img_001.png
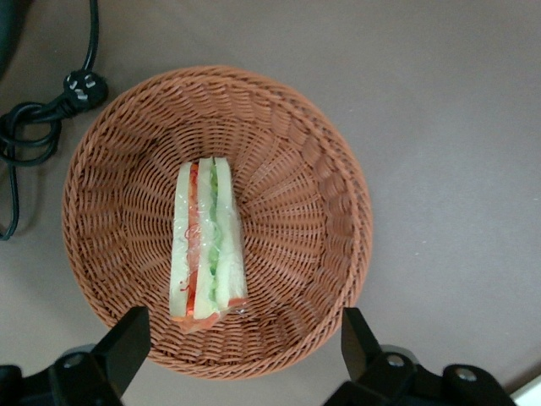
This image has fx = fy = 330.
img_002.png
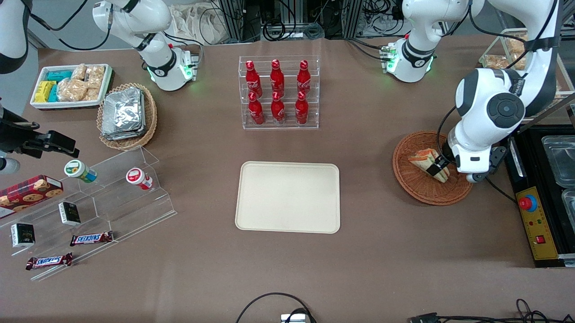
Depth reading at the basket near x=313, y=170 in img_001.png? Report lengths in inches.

12.5 in

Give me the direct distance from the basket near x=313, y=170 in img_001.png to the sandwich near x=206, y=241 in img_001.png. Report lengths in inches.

4.9 in

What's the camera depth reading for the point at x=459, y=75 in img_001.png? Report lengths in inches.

12.0 in

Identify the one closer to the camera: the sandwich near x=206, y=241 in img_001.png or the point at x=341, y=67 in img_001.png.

the sandwich near x=206, y=241 in img_001.png

